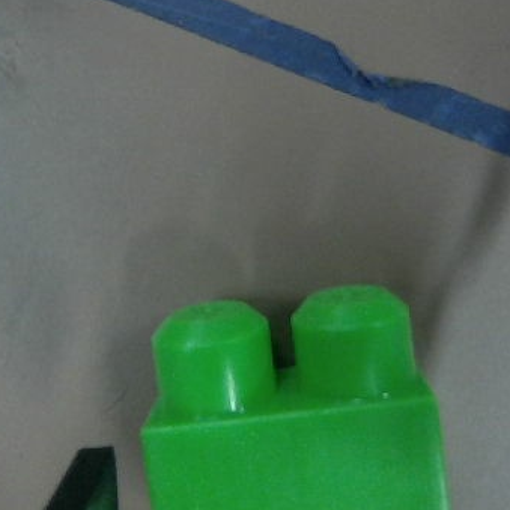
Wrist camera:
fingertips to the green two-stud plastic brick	19 mm
